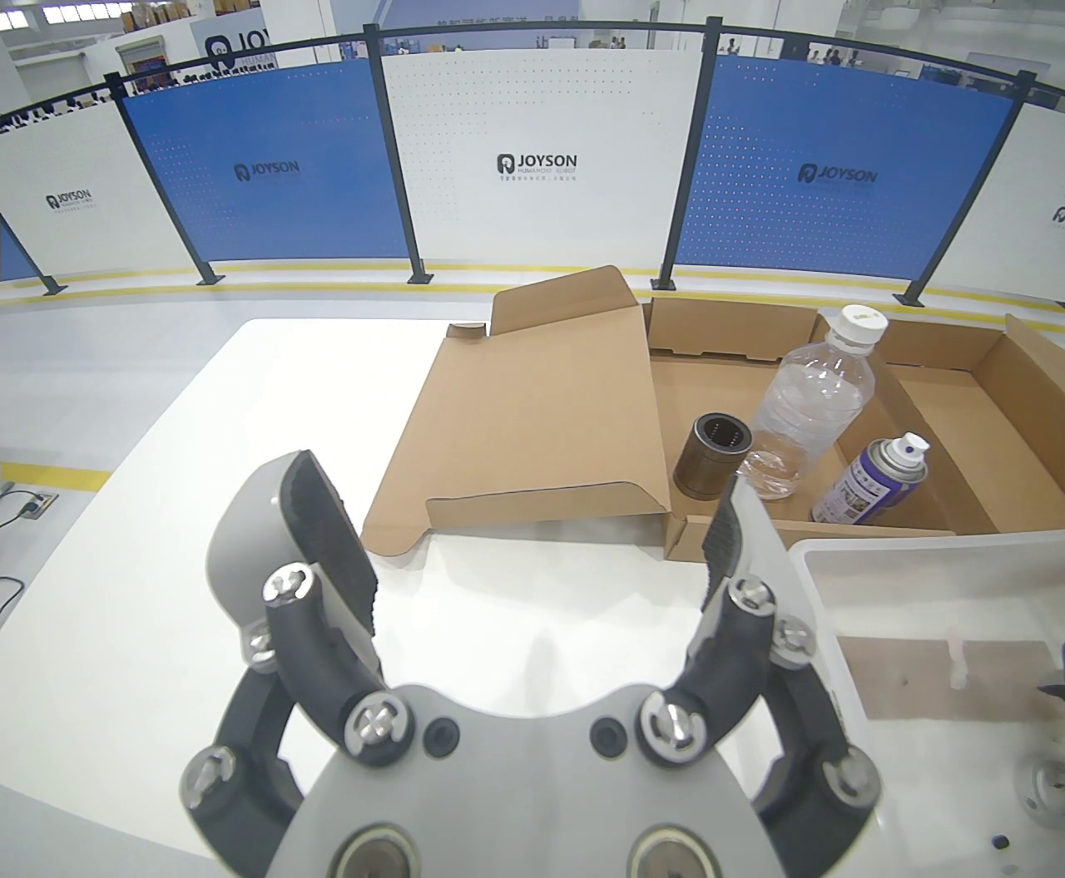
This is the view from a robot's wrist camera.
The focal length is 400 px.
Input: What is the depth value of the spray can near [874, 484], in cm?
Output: 29.1
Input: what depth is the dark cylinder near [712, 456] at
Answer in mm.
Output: 335
